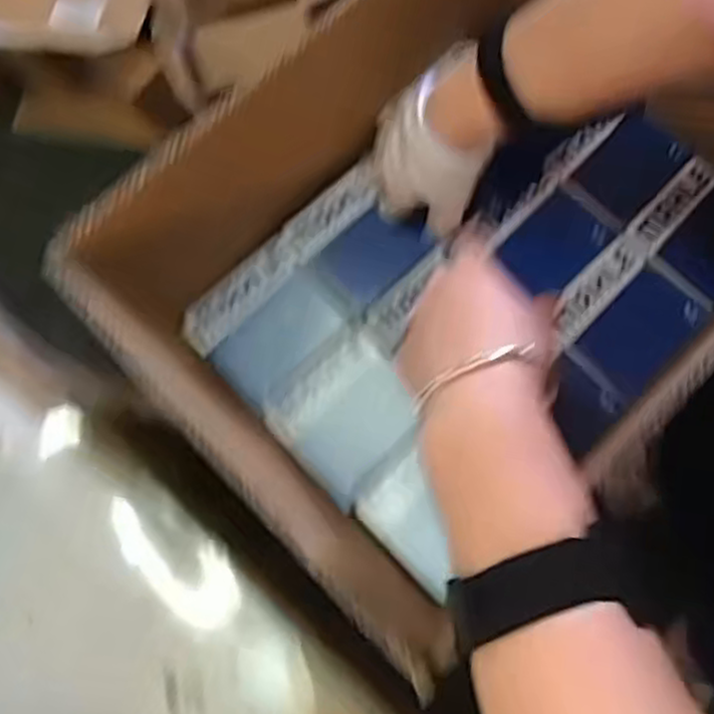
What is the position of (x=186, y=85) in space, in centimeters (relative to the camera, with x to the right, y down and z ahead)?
(-26.3, -43.3, 120.9)

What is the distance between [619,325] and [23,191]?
1.330m

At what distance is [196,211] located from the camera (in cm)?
51.8

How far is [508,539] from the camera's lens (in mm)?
272

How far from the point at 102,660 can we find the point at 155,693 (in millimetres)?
35

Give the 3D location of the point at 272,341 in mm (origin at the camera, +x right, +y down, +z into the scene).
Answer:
(-69, -18, 699)

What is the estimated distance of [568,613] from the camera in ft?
0.835

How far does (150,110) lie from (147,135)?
2.29 inches

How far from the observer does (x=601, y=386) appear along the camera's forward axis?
1.888 feet

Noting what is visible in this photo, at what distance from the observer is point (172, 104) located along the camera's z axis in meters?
1.286

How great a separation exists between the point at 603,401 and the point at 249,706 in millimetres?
306

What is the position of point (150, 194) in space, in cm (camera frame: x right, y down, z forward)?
(-12.0, -10.0, 47.0)

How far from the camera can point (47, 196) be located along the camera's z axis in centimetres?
159.0

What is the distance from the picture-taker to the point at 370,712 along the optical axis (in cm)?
46.3

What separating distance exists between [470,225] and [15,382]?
0.339 meters

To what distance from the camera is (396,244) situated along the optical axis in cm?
64.6

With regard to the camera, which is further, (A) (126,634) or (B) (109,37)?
(B) (109,37)

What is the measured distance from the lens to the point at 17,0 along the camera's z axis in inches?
46.73
